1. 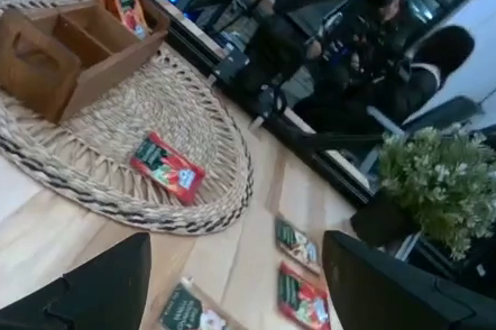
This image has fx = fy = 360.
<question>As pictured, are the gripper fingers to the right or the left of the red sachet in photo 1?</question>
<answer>Right</answer>
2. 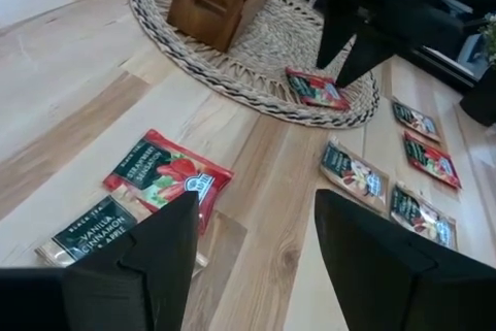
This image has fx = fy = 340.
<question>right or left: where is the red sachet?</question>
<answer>Left</answer>
